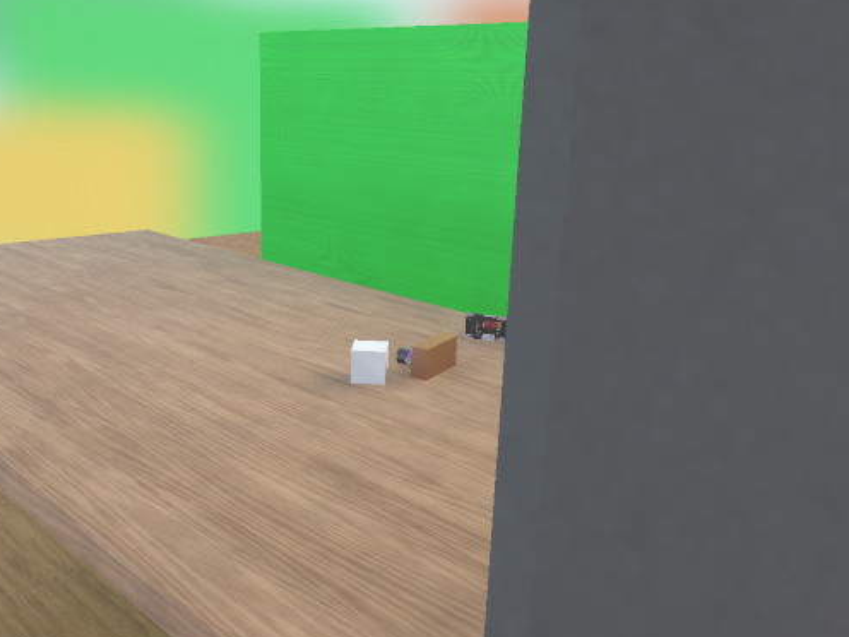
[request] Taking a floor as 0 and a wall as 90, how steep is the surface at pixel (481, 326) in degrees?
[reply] 90
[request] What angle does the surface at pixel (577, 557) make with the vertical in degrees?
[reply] 0
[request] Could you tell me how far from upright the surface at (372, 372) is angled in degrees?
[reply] 0
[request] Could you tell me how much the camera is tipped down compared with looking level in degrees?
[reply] 15
